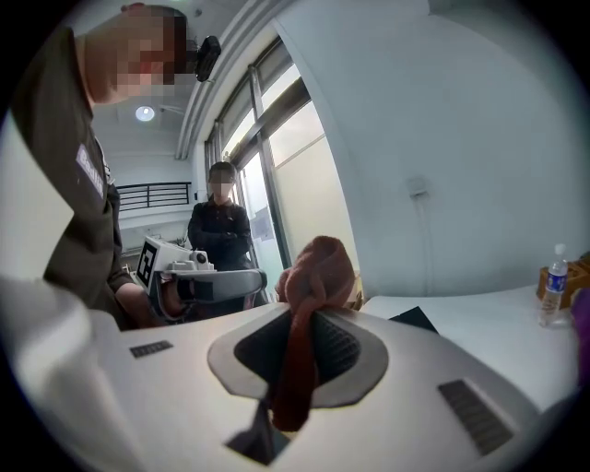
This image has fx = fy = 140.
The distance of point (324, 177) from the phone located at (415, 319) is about 115.6 cm.
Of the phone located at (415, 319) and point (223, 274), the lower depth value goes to point (223, 274).
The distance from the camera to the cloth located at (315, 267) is 10.1 cm.
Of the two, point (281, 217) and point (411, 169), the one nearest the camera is point (411, 169).
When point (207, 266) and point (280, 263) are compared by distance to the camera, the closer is point (207, 266).
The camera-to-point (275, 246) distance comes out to 169.3 cm.
